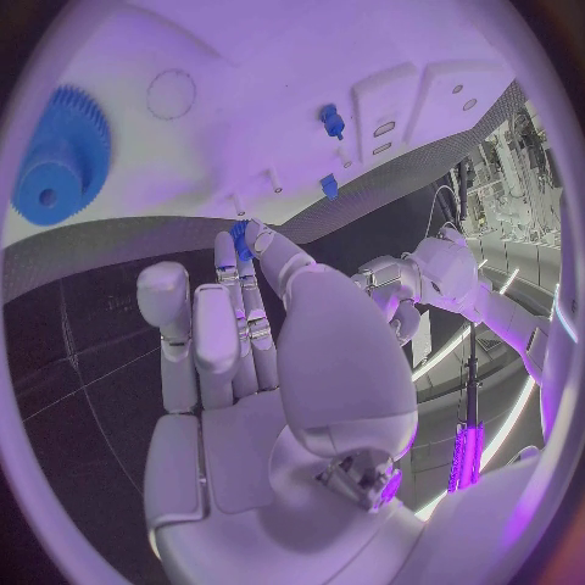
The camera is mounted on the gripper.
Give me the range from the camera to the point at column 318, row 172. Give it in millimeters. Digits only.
180
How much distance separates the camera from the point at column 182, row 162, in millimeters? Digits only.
84
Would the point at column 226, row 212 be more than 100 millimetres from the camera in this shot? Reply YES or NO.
YES.
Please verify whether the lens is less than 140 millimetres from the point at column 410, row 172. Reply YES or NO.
NO.
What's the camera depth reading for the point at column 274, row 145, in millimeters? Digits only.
113
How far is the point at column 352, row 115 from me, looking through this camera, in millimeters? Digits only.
100
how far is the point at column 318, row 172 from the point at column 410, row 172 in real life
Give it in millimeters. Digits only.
274
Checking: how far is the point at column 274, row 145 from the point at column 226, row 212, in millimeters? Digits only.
91
